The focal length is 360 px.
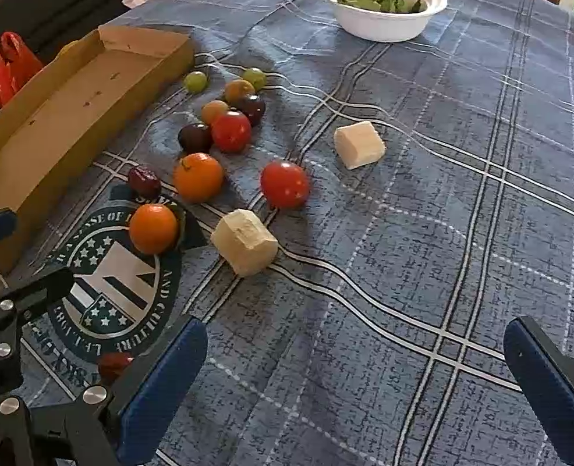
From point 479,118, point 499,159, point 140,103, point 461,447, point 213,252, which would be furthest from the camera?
point 140,103

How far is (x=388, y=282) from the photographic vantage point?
0.218 meters

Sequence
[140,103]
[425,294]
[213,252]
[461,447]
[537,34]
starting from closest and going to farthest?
[461,447] < [425,294] < [213,252] < [140,103] < [537,34]

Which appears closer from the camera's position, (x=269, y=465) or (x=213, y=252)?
(x=269, y=465)

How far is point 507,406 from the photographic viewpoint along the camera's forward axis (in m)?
0.163

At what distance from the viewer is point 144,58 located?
389mm

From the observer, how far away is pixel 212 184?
0.250 metres

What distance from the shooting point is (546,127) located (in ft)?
0.908

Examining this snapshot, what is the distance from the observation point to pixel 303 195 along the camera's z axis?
23.9 cm

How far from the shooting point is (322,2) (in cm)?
43.1

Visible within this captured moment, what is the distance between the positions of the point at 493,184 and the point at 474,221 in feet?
0.142

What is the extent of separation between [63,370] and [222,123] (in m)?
0.222

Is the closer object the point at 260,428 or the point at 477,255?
the point at 260,428

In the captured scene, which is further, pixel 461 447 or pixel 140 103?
pixel 140 103

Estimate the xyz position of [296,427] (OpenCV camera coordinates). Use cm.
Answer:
(0.1, 10.5, 17.5)

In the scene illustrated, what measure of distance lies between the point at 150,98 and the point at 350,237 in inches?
9.90

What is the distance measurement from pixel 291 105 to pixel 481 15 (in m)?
0.365

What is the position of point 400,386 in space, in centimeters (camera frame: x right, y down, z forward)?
(6.1, 8.7, 18.2)

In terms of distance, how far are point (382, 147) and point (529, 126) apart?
0.556 feet

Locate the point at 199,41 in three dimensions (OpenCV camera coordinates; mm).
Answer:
(-114, -226, 380)

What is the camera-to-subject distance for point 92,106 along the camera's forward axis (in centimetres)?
34.9

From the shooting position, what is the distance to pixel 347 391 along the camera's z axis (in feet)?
0.581

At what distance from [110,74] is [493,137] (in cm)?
44.0
